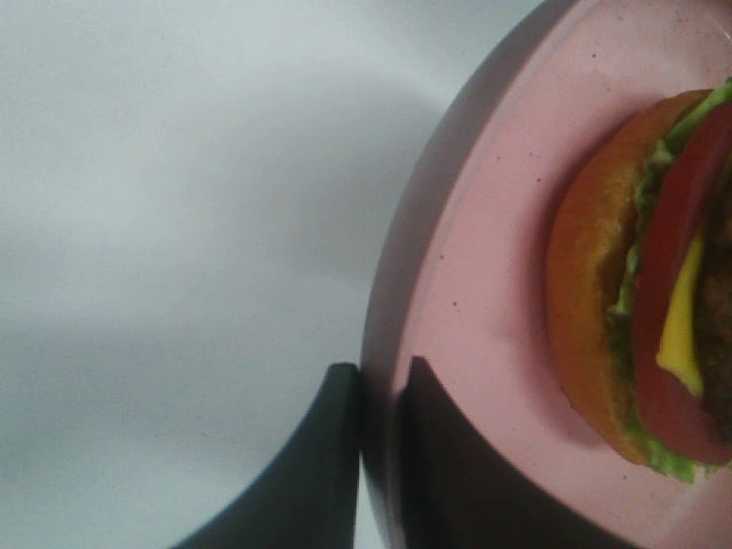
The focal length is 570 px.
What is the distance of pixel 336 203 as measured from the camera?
0.284m

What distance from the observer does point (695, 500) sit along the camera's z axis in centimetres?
17.5

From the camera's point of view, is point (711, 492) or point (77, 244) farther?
point (77, 244)

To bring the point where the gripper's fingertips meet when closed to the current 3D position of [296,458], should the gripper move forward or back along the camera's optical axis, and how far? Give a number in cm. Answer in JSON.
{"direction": "back", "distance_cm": 4.1}

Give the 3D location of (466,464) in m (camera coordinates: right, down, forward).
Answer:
(0.014, 0.029, 0.080)

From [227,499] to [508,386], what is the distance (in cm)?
22.0

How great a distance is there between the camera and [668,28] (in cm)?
13.3

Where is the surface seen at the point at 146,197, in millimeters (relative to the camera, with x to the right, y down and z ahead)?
(-86, -22, 225)

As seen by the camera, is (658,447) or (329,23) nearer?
(658,447)

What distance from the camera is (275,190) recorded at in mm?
260

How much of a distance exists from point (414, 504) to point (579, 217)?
0.286 ft

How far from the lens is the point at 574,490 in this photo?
0.504ft

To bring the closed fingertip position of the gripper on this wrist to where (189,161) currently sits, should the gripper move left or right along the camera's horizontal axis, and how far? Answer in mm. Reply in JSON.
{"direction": "left", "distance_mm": 72}

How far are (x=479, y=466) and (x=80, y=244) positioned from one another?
0.185 meters

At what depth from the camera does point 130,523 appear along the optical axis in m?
0.273

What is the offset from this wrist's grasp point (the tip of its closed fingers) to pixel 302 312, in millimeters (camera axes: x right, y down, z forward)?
(-33, -1, 175)

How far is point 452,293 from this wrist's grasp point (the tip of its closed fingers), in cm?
3.0

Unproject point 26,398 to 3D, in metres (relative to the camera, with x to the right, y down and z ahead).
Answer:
(-0.131, 0.056, 0.223)

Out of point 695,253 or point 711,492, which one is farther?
point 711,492

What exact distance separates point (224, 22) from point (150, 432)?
0.593ft

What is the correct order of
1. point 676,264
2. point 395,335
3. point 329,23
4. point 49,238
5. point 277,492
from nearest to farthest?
1. point 277,492
2. point 395,335
3. point 676,264
4. point 49,238
5. point 329,23

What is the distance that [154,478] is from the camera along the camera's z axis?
27.2cm

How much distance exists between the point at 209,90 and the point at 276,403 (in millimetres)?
164

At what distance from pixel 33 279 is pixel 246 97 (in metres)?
0.106

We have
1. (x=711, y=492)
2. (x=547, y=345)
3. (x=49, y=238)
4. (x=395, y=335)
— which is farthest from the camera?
(x=49, y=238)

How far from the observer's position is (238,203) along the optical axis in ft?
0.821

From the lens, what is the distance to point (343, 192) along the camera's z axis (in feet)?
0.936
